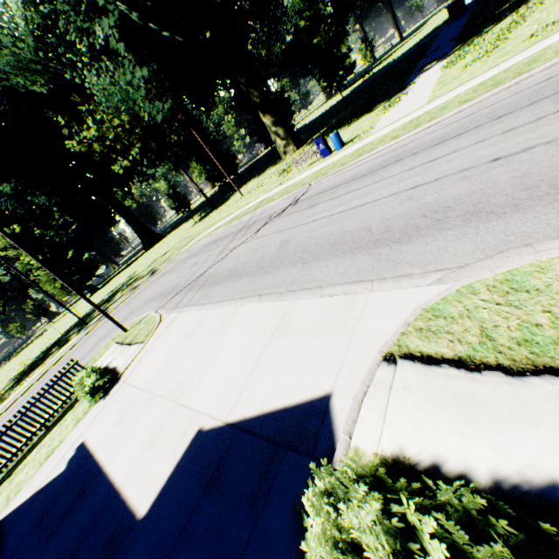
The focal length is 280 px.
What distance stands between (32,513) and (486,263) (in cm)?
1166

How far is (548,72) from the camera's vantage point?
27.2 ft

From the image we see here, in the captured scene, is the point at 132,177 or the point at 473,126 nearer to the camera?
the point at 473,126

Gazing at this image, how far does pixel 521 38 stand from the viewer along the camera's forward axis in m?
12.4

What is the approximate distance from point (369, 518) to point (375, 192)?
8.80 metres

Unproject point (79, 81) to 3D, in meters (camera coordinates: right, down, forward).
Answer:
(-17.03, -16.88, 23.84)

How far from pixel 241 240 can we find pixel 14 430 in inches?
479

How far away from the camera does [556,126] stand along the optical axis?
609 centimetres

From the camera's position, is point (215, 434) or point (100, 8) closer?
point (215, 434)

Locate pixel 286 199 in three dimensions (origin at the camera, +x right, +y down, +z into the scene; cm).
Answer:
(39, -470, 1644)

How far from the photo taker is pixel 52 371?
19.7 m

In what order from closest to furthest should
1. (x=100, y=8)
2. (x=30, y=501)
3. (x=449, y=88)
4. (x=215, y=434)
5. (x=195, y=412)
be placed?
(x=215, y=434) → (x=195, y=412) → (x=30, y=501) → (x=449, y=88) → (x=100, y=8)

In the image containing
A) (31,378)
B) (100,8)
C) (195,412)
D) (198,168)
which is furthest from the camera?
(198,168)

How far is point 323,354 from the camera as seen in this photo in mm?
5059

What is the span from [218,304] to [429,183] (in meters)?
7.59

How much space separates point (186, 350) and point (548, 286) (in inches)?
332

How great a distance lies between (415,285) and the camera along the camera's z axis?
504 cm

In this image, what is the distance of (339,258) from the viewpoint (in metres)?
7.39

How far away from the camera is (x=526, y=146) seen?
620 cm

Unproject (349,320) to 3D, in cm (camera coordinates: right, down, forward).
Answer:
(134, 79, 533)

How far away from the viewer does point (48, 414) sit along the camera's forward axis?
11.4 meters

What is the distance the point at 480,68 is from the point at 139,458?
19.4 metres
